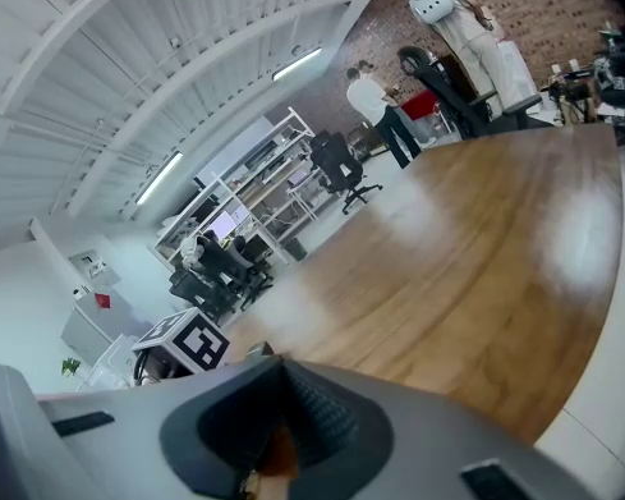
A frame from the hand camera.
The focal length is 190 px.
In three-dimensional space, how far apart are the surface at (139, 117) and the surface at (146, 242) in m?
2.31
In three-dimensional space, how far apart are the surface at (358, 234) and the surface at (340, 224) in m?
2.09
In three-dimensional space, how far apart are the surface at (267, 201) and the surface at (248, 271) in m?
1.76
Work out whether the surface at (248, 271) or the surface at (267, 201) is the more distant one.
surface at (267, 201)
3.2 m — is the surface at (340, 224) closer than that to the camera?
Yes
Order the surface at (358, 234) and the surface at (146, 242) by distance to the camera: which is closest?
surface at (358, 234)
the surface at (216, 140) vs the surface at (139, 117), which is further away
surface at (216, 140)
